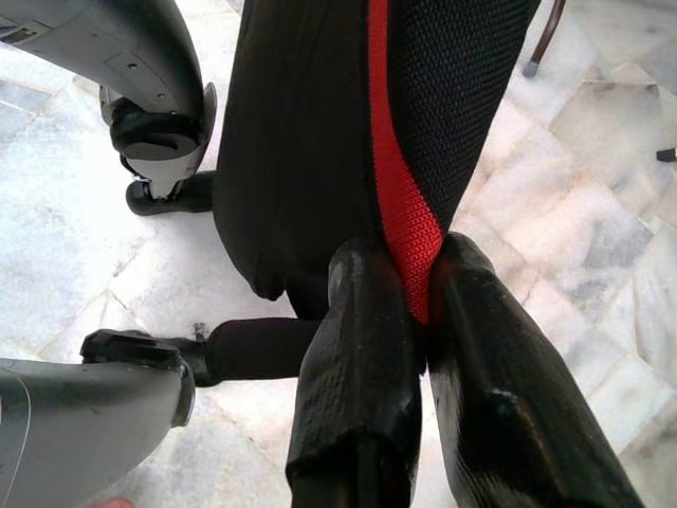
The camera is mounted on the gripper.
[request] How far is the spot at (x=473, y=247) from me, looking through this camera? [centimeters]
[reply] 8cm
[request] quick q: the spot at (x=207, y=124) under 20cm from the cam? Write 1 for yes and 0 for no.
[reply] 0
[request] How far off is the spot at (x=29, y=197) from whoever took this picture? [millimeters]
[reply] 646mm
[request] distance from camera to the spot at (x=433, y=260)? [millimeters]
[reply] 79mm
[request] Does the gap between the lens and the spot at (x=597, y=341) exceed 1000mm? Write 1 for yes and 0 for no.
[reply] 0
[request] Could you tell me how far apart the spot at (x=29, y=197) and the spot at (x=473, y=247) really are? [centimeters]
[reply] 76cm
